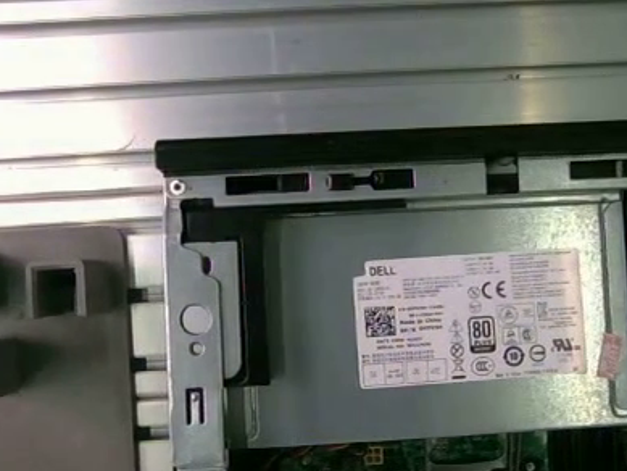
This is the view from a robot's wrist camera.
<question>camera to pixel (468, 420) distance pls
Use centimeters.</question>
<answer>~21.2 centimeters</answer>
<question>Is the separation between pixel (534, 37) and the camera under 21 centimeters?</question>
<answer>No</answer>
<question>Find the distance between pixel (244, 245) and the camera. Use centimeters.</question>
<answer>~20.1 centimeters</answer>
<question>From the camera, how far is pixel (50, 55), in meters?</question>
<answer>~0.374 meters</answer>
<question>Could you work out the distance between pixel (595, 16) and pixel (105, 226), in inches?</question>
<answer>~12.4 inches</answer>
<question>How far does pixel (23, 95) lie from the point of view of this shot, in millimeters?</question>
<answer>~373 millimeters</answer>
